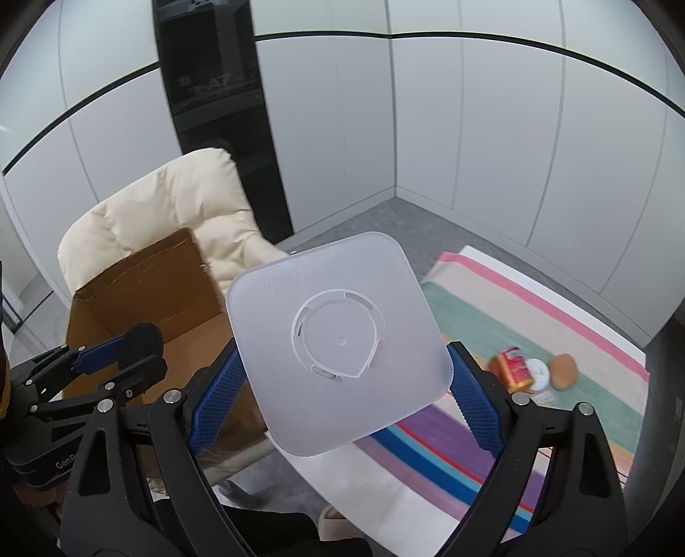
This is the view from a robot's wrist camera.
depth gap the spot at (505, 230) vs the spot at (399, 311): 1038 millimetres
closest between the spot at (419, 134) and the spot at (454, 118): the spot at (454, 118)
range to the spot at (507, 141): 894 millimetres
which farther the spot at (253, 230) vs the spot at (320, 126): the spot at (320, 126)
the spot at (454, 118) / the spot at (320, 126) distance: 647 millimetres
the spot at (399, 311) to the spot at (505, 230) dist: 1324 millimetres
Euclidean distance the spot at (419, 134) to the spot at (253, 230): 1139 millimetres
